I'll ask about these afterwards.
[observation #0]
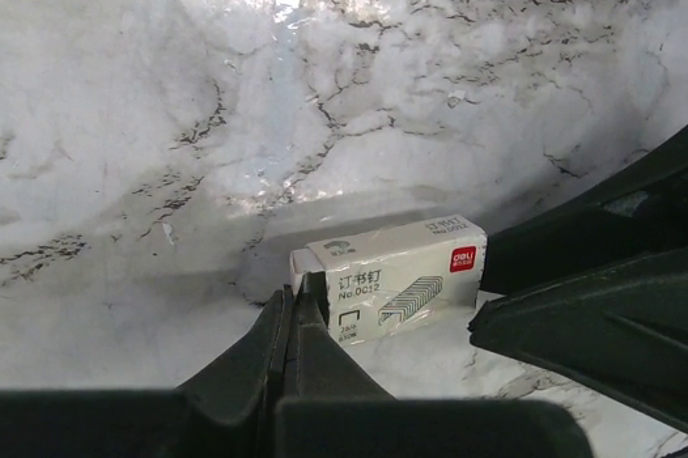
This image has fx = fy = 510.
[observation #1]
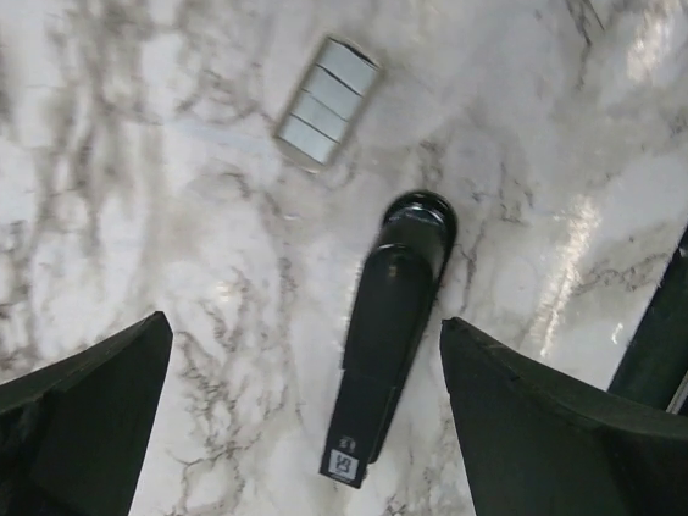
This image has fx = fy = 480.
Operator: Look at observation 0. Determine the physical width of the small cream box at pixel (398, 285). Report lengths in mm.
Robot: Around 31 mm
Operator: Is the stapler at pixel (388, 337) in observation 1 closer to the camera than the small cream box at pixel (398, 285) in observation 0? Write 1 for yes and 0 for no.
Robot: 0
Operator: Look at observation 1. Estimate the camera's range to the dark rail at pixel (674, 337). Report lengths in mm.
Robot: Around 213 mm
